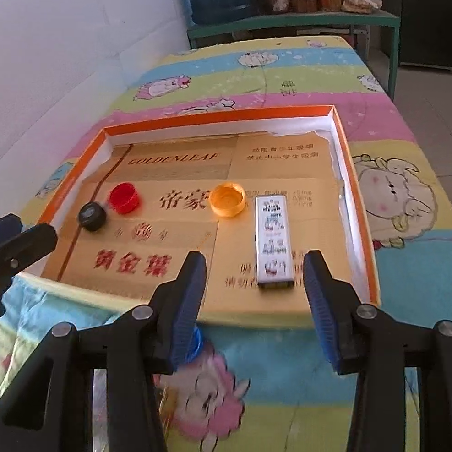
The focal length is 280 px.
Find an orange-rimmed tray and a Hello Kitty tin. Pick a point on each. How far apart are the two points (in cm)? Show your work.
Orange-rimmed tray: pixel (360, 227), depth ≈ 18.9 cm
Hello Kitty tin: pixel (272, 239), depth ≈ 20.2 cm
Difference in the image plane ≈ 6.3 cm
Depth difference = 20.2 − 18.9 = 1.3 cm
Straight-line distance = √(difference in the image plane² + depth difference²) = √(6.3² + 1.3²) = 6.4 cm
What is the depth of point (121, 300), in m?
0.156
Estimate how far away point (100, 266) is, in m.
0.212
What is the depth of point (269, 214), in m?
0.219
